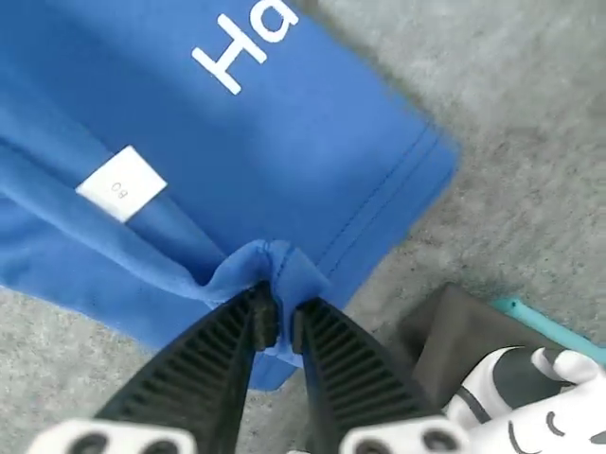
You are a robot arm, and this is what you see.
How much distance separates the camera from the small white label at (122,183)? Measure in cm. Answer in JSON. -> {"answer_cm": 15.9}
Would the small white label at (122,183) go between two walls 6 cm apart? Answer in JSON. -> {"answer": true}
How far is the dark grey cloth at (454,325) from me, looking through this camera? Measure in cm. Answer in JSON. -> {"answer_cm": 17.8}
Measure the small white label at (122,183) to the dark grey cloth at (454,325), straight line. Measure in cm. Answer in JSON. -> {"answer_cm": 14.3}
